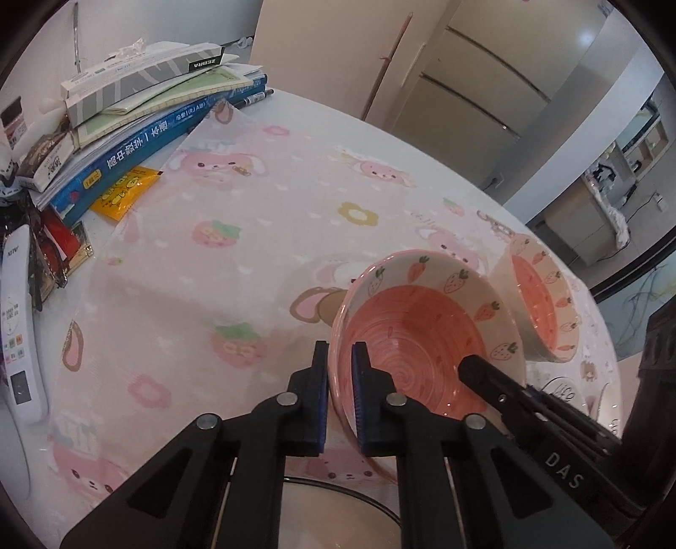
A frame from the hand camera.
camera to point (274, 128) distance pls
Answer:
Roughly 241mm.
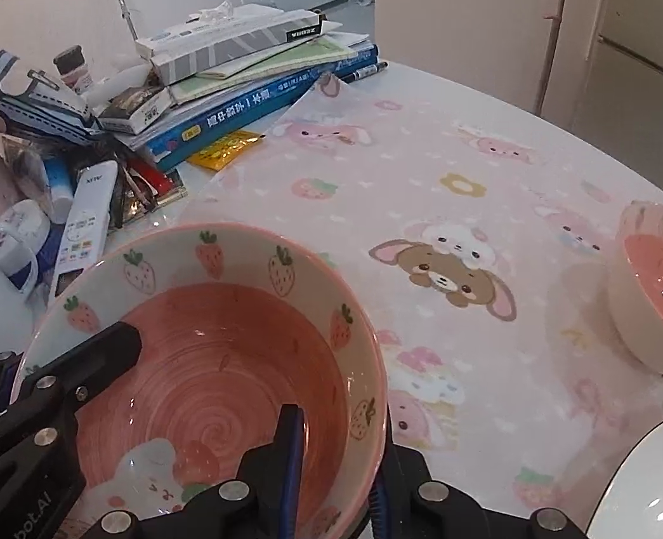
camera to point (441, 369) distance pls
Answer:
Roughly 199mm.
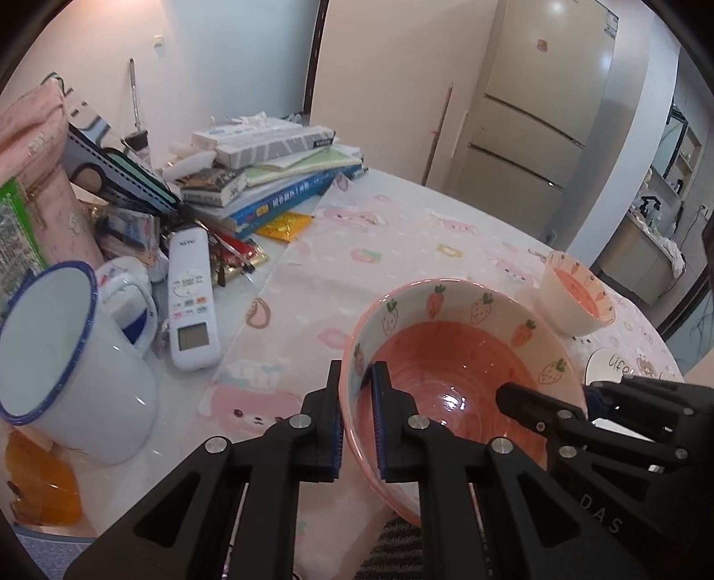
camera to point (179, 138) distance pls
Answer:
Roughly 1677mm.
